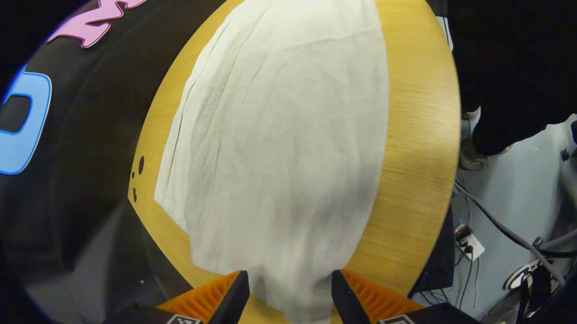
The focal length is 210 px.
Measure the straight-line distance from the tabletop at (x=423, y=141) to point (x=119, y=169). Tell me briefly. roughly 75.8 cm
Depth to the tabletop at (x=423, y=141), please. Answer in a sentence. It's 11.7 cm away.
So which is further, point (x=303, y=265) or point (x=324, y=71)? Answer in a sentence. It's point (x=324, y=71).
